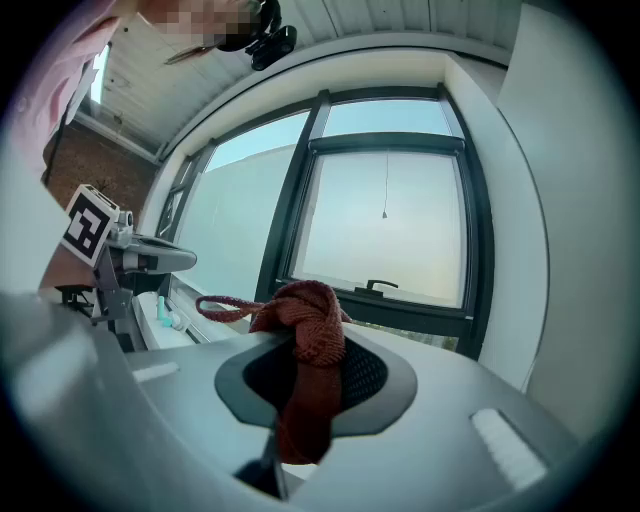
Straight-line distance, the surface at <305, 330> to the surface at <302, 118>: 159.4 centimetres.
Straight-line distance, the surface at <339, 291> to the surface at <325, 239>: 27.4 centimetres.
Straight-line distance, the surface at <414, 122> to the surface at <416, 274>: 94.0 centimetres.
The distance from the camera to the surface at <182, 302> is 123.1 centimetres.
